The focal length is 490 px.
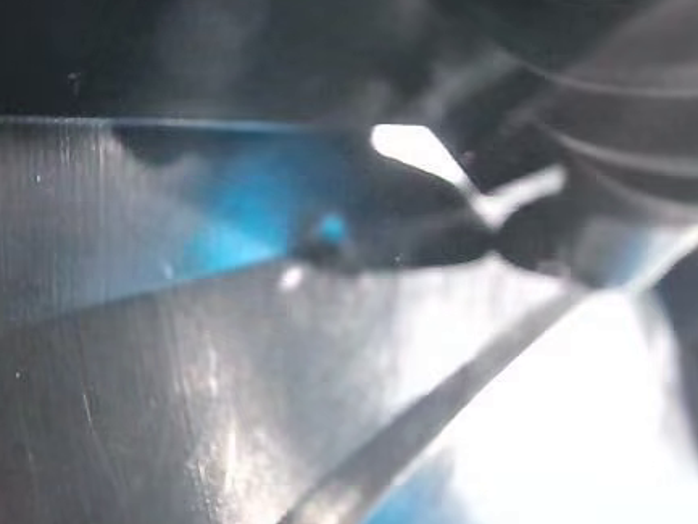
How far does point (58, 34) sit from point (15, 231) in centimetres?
3.2

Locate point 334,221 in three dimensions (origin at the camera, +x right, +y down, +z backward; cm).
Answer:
(-0.4, -1.0, -12.0)

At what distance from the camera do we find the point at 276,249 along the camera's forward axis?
10.9 cm

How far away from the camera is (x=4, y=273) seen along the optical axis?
74mm

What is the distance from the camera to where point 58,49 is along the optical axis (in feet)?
0.240

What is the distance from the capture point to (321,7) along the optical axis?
0.311 ft

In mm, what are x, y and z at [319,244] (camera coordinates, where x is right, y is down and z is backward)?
(-7, -4, -116)

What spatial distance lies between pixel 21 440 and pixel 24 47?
6.1 centimetres

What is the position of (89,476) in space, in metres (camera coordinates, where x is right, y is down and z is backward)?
(-0.043, 0.036, -0.077)

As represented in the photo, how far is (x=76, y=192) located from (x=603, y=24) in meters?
0.106

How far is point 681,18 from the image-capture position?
9.4cm

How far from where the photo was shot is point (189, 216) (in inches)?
3.79

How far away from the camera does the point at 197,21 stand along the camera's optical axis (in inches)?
3.26

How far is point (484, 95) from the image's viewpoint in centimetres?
14.8

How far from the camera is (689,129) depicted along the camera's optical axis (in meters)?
0.106

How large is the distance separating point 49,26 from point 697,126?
11.8 cm
